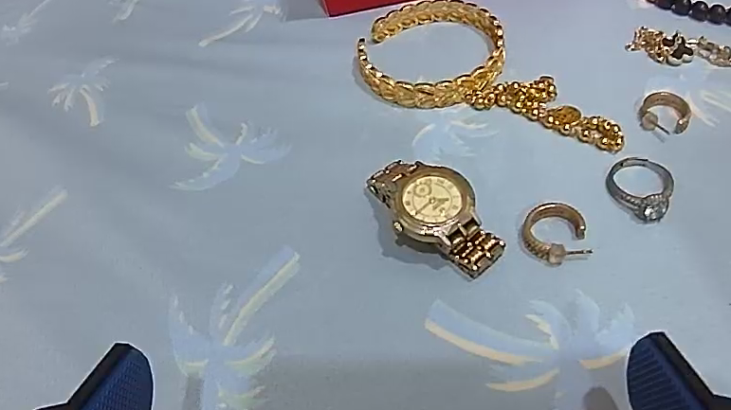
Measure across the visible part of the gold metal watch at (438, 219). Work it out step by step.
Real span ~ 3.7 cm
Edges: (403, 162), (473, 277)
Span in pixels = sqrt((473 - 403)**2 + (277 - 162)**2) = 135 px
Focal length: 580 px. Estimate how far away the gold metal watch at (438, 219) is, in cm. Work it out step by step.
Depth = focal length * real span / span in pixels = 580 * 3.7 / 135 = 15.9 cm
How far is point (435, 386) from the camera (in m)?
0.131
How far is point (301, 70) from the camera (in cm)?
22.7
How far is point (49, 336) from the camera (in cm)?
15.4
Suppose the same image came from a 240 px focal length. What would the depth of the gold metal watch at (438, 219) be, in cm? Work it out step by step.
Depth = focal length * real span / span in pixels = 240 * 3.7 / 135 = 6.6 cm
